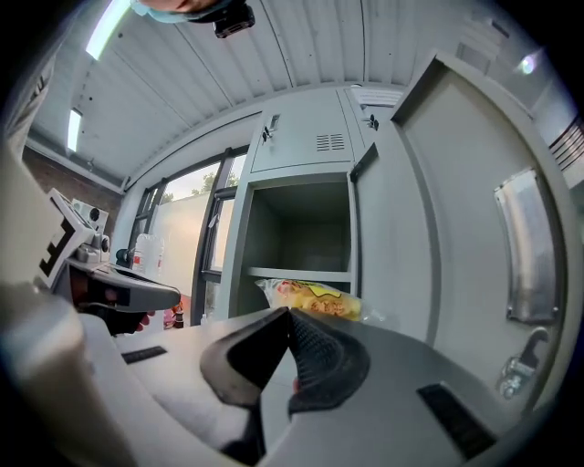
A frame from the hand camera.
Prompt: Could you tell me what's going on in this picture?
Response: A gripper with dark jaws is in front of a grey metal cabinet with an open door, in a room with windows and a ribbed ceiling.

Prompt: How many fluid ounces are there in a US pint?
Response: A US pint holds 16 US fluid ounces.

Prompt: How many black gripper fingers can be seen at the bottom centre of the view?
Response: There are two black gripper fingers.

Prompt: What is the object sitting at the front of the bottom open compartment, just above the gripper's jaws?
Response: A yellow plastic packet

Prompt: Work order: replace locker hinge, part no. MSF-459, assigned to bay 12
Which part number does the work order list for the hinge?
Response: MSF-459

Prompt: Let me know the depth of point column 248, row 123.
Response: Roughly 1193mm.

Prompt: From where this photo was taken, how far away is the bag at column 315, row 299?
Response: The depth is 121mm.

